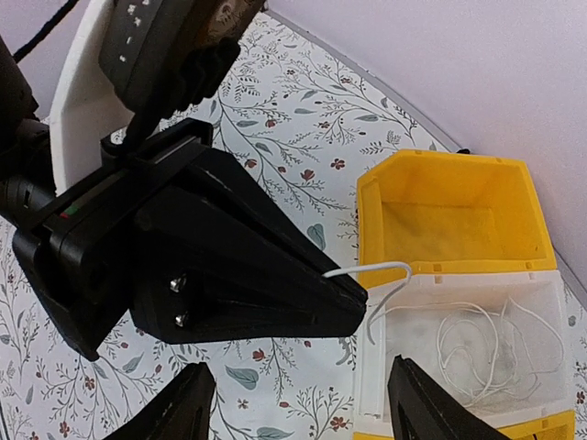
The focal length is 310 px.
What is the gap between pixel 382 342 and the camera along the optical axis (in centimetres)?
22.5

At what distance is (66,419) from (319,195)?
0.40 metres

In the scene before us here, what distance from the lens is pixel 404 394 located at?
0.271ft

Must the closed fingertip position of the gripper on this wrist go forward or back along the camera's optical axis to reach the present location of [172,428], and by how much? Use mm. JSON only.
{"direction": "back", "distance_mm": 29}

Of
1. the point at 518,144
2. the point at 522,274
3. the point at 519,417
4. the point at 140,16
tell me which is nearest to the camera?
the point at 140,16

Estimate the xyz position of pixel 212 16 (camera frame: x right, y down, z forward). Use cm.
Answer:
(-1.9, -4.7, 6.0)

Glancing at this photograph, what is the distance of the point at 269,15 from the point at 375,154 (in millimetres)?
512

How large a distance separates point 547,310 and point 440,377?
113mm

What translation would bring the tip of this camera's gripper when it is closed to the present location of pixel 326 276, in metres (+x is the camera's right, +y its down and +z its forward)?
(0.009, -0.033, 0.009)

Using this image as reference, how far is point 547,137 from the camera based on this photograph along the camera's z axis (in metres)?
0.26

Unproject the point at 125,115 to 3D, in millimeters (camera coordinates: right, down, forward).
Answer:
(-57, -35, 91)

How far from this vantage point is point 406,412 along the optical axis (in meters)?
0.08

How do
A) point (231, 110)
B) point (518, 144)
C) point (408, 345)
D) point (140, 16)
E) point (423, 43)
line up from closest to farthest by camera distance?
point (140, 16)
point (408, 345)
point (518, 144)
point (423, 43)
point (231, 110)

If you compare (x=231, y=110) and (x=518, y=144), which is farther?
(x=231, y=110)

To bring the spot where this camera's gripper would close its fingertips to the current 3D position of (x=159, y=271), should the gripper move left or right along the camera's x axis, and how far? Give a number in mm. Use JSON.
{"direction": "left", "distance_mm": 42}

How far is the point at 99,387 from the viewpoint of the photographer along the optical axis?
25.7 cm

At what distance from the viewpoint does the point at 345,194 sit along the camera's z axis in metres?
0.35

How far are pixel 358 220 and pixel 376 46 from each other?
1.031 ft

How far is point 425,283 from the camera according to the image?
0.700ft

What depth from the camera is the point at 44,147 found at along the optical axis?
0.10m

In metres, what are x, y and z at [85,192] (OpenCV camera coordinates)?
(-0.063, -0.008, 0.080)

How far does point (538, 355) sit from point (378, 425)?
15.2 cm

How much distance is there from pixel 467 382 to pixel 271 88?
466 mm

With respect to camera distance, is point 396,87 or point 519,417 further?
point 396,87

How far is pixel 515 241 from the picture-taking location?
266mm

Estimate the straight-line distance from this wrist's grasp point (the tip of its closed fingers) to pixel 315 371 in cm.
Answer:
18.8

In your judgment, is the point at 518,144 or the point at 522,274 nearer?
the point at 522,274
